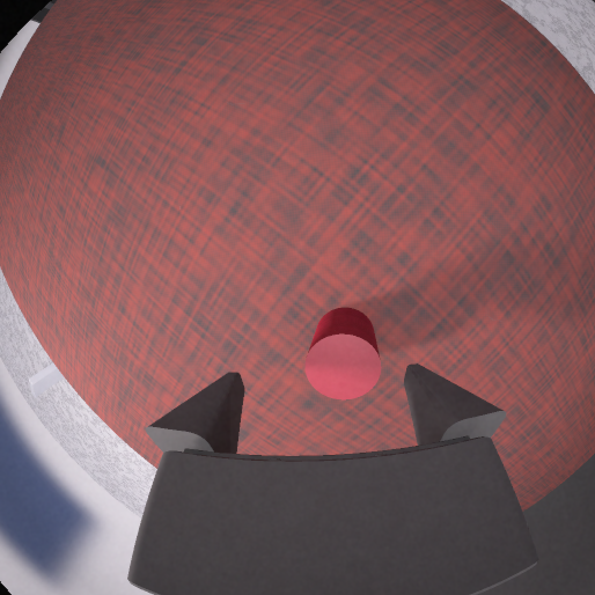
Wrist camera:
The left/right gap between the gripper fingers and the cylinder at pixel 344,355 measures 1.1 cm right.
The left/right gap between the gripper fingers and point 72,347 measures 33.0 cm left.
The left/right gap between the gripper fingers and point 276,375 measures 3.6 cm left.
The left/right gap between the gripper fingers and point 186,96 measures 10.3 cm left.
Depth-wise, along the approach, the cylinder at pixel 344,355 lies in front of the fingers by 1.3 cm.
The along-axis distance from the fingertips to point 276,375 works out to 5.5 cm.
